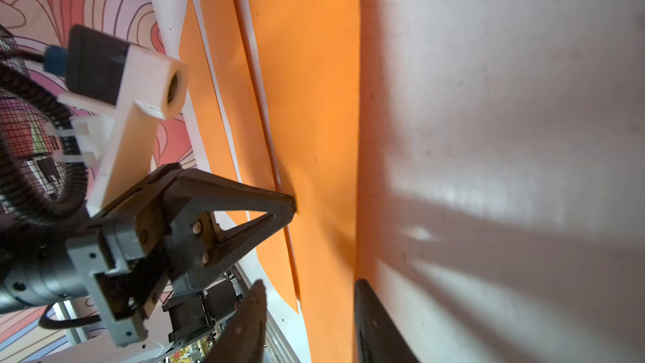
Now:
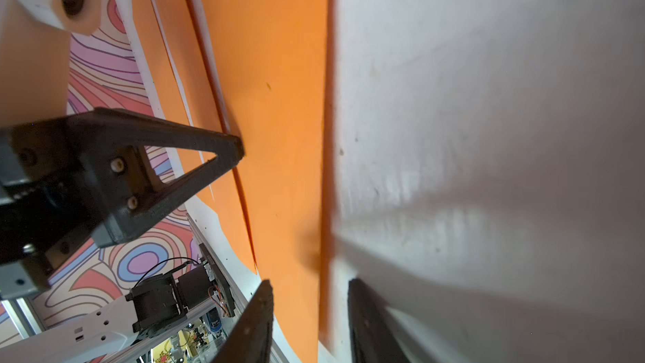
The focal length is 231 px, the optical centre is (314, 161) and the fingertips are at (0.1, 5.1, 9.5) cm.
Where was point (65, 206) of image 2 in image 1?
[154, 259]
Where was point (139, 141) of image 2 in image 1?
[214, 206]
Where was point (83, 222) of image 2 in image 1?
[166, 272]
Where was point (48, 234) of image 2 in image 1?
[141, 285]
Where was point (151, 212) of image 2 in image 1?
[219, 265]
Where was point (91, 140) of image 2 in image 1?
[180, 210]
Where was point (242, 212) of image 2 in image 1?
[289, 258]
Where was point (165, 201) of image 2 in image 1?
[231, 255]
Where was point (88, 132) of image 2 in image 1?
[179, 204]
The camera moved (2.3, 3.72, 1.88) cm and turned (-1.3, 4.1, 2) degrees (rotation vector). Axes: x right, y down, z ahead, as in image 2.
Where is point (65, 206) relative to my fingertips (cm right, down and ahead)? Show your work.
Same point in image 1: (154, 259)
Lens distortion: small
Without the rotation = (154, 259) rotated by (1.3, -4.1, -2) degrees = (134, 264)
Shift in x = 134 - 65 = 69 px
Pixels from centre = 134 - 314 = -180 px
Depth = (focal length * move right - pixels from centre * move ahead) / shift = (231 * 2.3 - (-180) * 1.88) / 69 = (531.3 - (-338.4)) / 69 = 869.7 / 69 = 12.6 cm
Right of the camera ~ -13.6 cm
Down from the camera ~ 2.3 cm
Offset = (right, down, depth) - fingertips = (-13.6, 2.3, 12.6) - (0.1, 5.1, 9.5) = (-13.7, -2.8, 3.1) cm
Between the fingers? no
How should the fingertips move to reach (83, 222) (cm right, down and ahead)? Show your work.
Same point in image 1: (166, 272)
Lens distortion: small
Without the rotation = (166, 272) rotated by (1.3, -4.1, -2) degrees = (148, 276)
Shift in x = 148 - 83 = 65 px
Pixels from centre = 148 - 314 = -166 px
Depth = (focal length * move right - pixels from centre * move ahead) / shift = (231 * 2.3 - (-166) * 1.88) / 65 = (531.3 - (-312.08)) / 65 = 843.38 / 65 = 13.0 cm
Right of the camera ~ -13.0 cm
Down from the camera ~ 3.2 cm
Offset = (right, down, depth) - fingertips = (-13.0, 3.2, 13.0) - (0.1, 5.1, 9.5) = (-13.1, -1.9, 3.5) cm
Between the fingers? no
